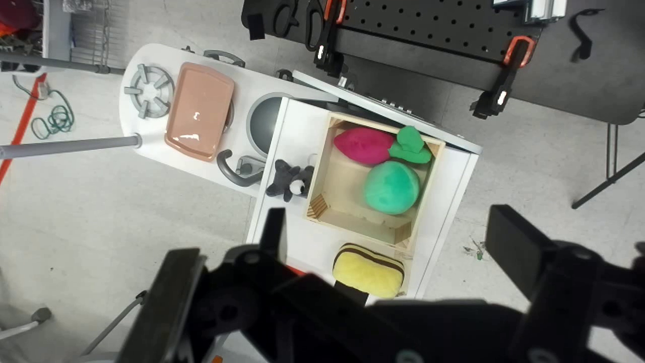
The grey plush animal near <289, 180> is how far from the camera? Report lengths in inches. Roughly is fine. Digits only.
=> 19
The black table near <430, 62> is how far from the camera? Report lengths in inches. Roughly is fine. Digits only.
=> 22
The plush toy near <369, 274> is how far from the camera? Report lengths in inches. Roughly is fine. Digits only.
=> 18
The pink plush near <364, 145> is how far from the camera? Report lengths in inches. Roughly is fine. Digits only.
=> 17
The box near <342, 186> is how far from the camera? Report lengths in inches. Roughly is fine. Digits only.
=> 19
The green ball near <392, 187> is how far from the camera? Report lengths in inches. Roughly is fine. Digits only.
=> 16
